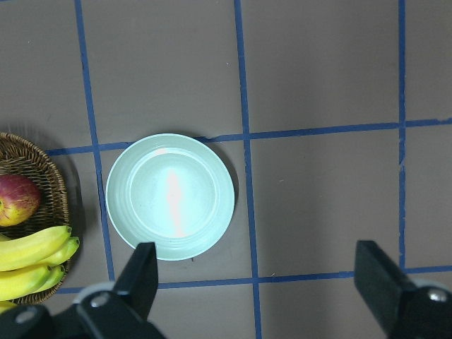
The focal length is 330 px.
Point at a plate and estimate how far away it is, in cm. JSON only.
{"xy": [170, 191], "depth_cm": 52.1}
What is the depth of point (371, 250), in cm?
13.1
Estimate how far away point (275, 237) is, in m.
0.533
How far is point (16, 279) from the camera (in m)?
0.452
